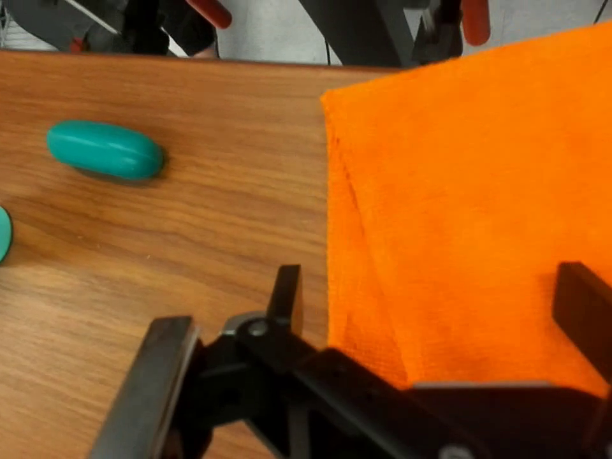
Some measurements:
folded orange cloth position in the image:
(531, 210)
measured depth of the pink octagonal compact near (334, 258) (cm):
Pink octagonal compact not found
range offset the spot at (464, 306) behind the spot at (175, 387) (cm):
8.4
